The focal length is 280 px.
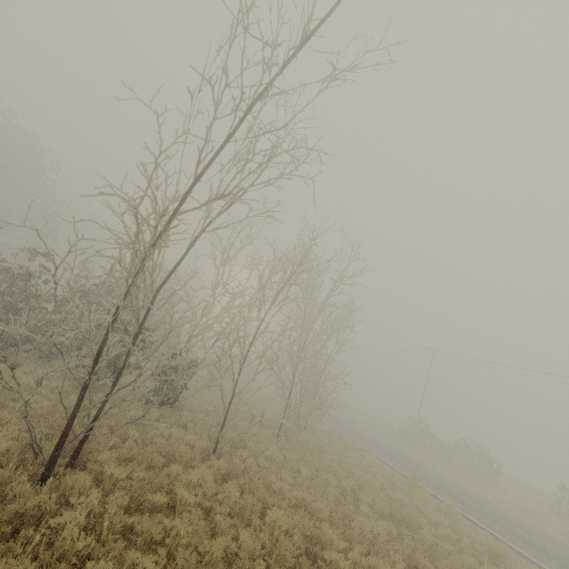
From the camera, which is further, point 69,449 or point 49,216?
point 49,216

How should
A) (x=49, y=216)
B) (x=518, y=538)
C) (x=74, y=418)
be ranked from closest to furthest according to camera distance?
(x=74, y=418) → (x=518, y=538) → (x=49, y=216)

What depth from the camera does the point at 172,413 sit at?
12305mm

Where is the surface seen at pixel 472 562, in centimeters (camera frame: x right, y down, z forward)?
(614, 907, 929)

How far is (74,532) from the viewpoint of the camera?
4.59 m

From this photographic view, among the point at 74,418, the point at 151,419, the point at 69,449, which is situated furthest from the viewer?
the point at 151,419

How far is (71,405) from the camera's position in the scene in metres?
9.30

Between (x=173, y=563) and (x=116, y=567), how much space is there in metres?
1.23

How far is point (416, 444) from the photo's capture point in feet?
108

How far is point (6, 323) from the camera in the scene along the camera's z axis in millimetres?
12734

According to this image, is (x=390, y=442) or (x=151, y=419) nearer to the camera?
(x=151, y=419)

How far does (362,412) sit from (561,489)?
24.1 metres

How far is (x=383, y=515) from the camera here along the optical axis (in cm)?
1026

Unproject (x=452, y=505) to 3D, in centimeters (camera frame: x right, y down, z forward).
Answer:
(813, 1066, 1373)

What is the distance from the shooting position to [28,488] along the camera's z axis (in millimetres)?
5562

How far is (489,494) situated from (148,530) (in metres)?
27.0

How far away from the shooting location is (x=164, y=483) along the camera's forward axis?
7.20m

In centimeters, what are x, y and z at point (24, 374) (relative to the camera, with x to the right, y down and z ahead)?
(-970, 337, 1061)

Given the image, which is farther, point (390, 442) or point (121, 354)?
point (390, 442)

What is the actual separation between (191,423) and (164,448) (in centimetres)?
397

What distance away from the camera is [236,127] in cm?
602

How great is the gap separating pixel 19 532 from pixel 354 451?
1801 cm
